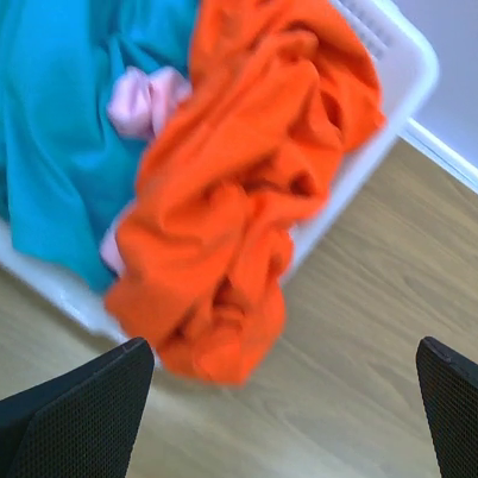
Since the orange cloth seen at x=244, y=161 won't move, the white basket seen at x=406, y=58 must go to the left in the image to meet it.
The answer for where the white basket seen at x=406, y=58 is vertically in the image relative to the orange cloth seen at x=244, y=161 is up.
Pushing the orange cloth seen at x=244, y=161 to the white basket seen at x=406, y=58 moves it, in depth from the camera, farther
